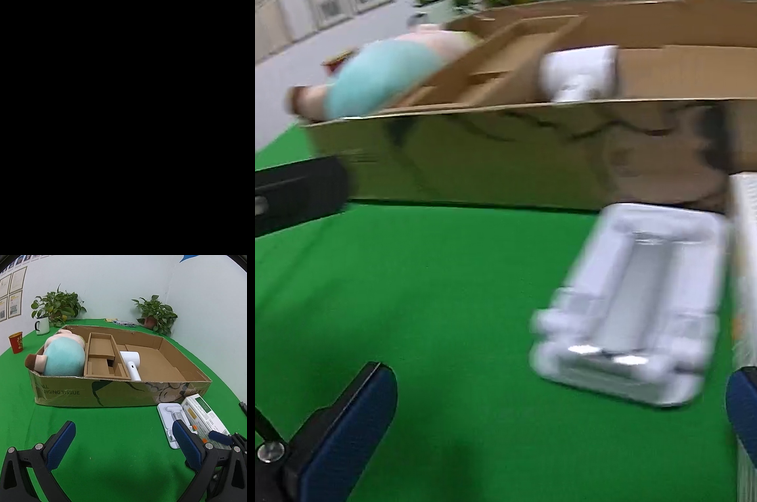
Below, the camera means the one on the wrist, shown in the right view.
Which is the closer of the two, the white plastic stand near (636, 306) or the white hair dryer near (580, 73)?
white plastic stand
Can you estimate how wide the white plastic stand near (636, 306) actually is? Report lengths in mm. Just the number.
70
